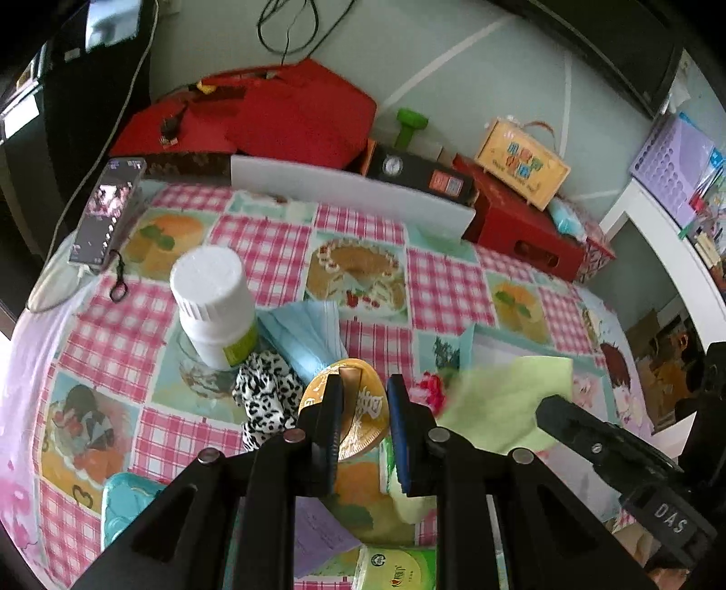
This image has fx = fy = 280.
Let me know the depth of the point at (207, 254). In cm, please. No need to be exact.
around 16 cm
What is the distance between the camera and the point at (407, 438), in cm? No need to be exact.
around 8 cm
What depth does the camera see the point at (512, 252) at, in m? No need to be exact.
around 0.50 m
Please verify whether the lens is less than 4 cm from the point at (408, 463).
no
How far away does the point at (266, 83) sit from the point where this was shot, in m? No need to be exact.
around 0.30 m
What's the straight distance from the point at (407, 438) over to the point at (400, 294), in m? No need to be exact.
around 0.24 m
